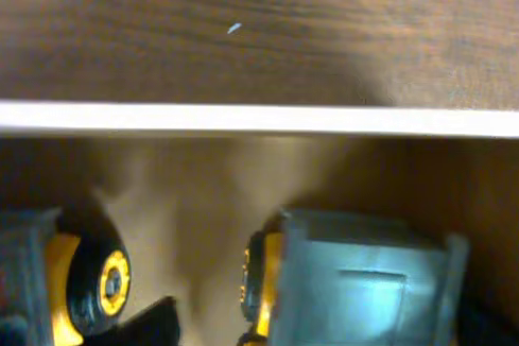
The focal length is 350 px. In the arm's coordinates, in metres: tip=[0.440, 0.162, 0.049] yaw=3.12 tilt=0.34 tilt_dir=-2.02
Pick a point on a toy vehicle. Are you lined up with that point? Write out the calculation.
Toy vehicle: pixel (350, 288)
Spot straight below the gripper: (308, 316)
Gap right in the image ~ 0.008 m
Gap up in the image ~ 0.013 m
Image right, in the arm's axes = (cos(yaw), sin(yaw)) = (cos(3.12), sin(3.12)) = (-1.000, 0.022)
Image up, in the arm's axes = (-sin(yaw), cos(yaw)) = (-0.022, -1.000)
Move = gap right * image right + gap up * image up = 0.008 * (-1.000, 0.022) + 0.013 * (-0.022, -1.000) = (-0.008, -0.013) m
Goal = tip + move = (0.440, 0.162) + (-0.008, -0.013) = (0.432, 0.149) m
Distance to move = sqrt((-0.008)**2 + (-0.013)**2) = 0.015 m
Lined up (within 0.02 m)? 0.015 < 0.02, so yes
